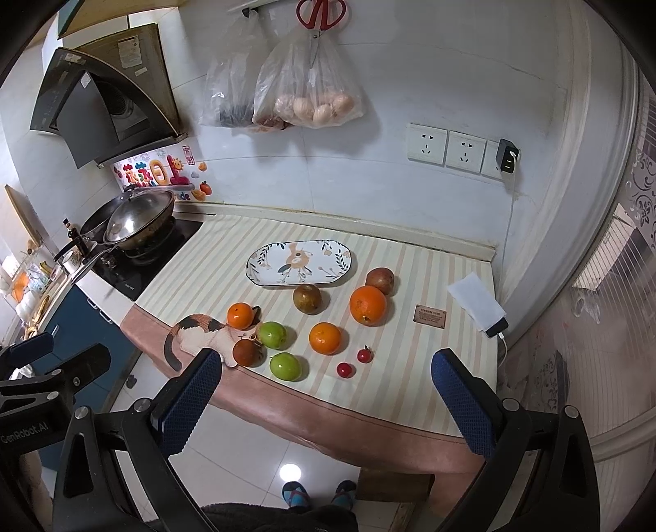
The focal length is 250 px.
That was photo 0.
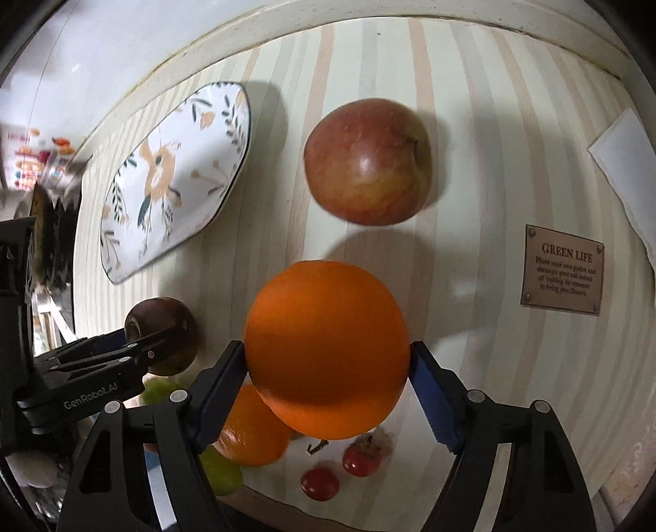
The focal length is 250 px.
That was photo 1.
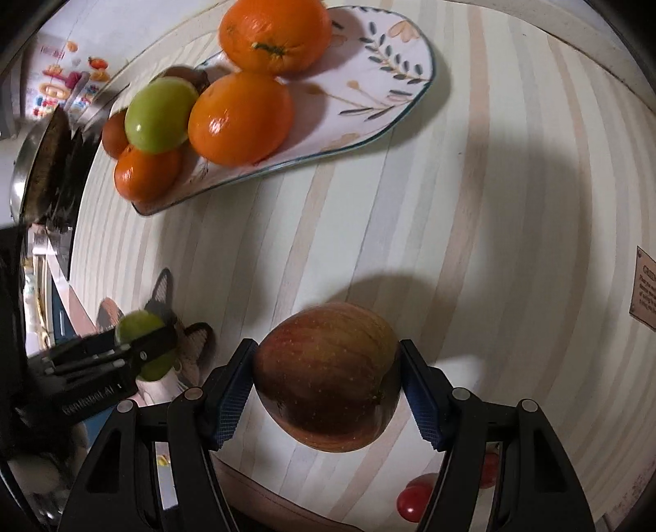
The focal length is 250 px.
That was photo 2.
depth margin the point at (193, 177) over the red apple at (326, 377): 9.1 centimetres
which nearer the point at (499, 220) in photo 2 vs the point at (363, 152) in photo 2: the point at (499, 220) in photo 2
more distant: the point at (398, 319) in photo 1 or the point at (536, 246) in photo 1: the point at (536, 246) in photo 1
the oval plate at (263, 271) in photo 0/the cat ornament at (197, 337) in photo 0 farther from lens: the oval plate
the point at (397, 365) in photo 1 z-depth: 8.7 centimetres
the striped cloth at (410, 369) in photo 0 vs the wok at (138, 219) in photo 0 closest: the striped cloth
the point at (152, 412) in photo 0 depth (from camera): 6.2 centimetres
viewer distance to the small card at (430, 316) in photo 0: 53.3 centimetres
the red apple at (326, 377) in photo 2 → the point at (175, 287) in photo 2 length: 16.3 centimetres
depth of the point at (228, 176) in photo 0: 76.1 centimetres
